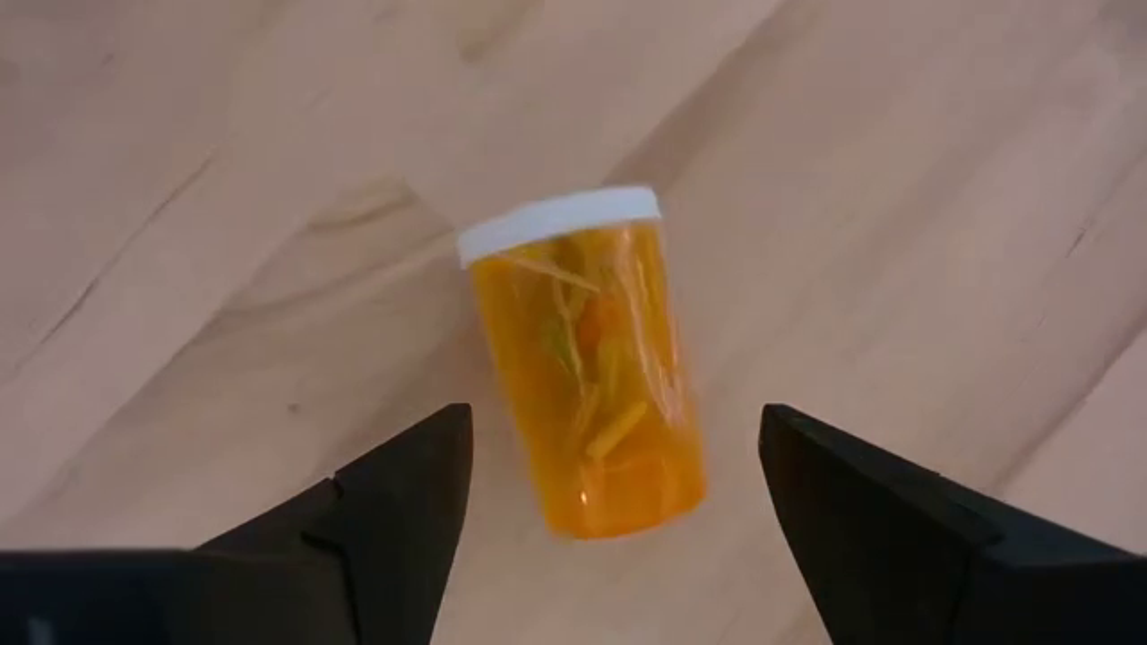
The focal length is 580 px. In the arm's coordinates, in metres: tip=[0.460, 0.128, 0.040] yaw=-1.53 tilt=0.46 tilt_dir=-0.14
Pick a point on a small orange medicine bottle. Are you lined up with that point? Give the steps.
Small orange medicine bottle: at (583, 380)
Going straight down, the gripper lands at: (619, 423)
Error right in the picture ≈ -0.008 m
Error up in the picture ≈ 0.008 m
Picture right, in the arm's axes = (cos(yaw), sin(yaw)) = (cos(-1.53), sin(-1.53)) = (0.041, -0.999)
Picture up, in the arm's axes = (-sin(yaw), cos(yaw)) = (0.999, 0.041)
Move = error right × picture right + error up × picture up = -0.008 × (0.041, -0.999) + 0.008 × (0.999, 0.041) = (0.008, 0.008) m
Target = tip + move = (0.460, 0.128) + (0.008, 0.008) = (0.468, 0.136) m
Length of the move = √(0.008² + 0.008²) = 0.011 m
Lined up (within 0.02 m)? 0.011 < 0.02, so yes
